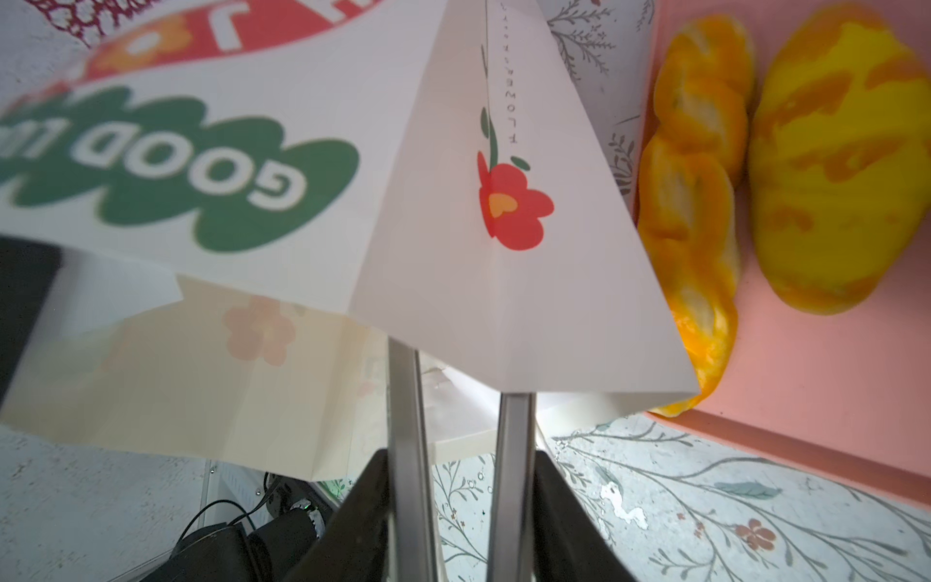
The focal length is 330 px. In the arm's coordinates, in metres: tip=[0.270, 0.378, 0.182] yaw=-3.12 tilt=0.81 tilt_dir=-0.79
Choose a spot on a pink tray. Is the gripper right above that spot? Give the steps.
Pink tray: at (819, 401)
Going straight down, the gripper lands at: (459, 468)
Gap right in the image ~ 0.107 m
Gap up in the image ~ 0.001 m
Image right, in the arm's axes = (cos(yaw), sin(yaw)) = (cos(-3.12), sin(-3.12)) = (-1.000, -0.022)
Image up, in the arm's axes = (-sin(yaw), cos(yaw)) = (0.022, -1.000)
Move = gap right * image right + gap up * image up = 0.107 * (-1.000, -0.022) + 0.001 * (0.022, -1.000) = (-0.107, -0.003) m
Goal = tip + move = (0.270, 0.378) + (-0.107, -0.003) = (0.163, 0.375) m
Length of the move = sqrt((-0.107)**2 + (-0.003)**2) = 0.107 m
Lined up (within 0.02 m)? 0.107 >= 0.02, so no
